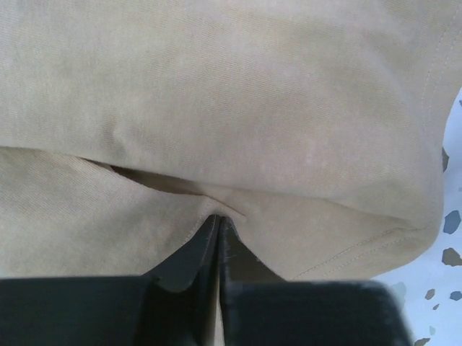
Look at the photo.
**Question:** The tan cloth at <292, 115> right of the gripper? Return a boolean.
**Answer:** true

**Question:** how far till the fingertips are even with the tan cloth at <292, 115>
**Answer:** ~21 mm

